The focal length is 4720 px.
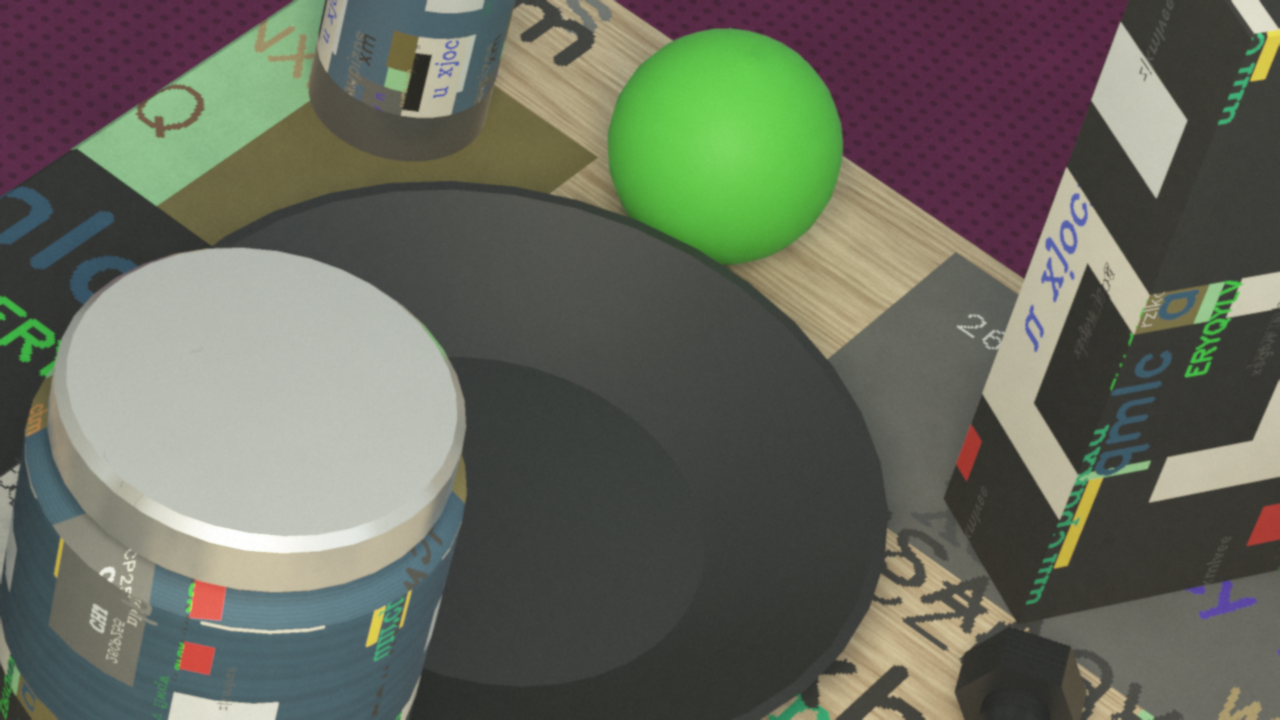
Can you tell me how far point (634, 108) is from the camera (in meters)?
1.120

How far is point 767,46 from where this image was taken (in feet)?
3.686

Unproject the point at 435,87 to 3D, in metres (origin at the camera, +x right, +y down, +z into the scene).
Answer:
(-0.049, -0.066, 1.135)

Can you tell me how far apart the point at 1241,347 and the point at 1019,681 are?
0.290ft

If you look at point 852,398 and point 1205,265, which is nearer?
point 1205,265

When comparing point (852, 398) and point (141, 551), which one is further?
point (852, 398)

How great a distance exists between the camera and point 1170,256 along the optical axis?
1001 millimetres

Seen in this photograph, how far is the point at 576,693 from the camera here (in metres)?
1.036

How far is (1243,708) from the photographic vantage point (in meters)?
1.083

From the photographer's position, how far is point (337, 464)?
86.8 centimetres

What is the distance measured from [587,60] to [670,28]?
1413 mm

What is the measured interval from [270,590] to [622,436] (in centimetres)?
24.6

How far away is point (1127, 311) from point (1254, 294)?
0.029m

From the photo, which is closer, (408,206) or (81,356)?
(81,356)

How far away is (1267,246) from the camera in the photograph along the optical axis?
1.013 m

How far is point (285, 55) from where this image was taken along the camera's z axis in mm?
1169

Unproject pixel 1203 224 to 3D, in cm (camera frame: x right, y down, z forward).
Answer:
(11.9, -2.9, 99.8)
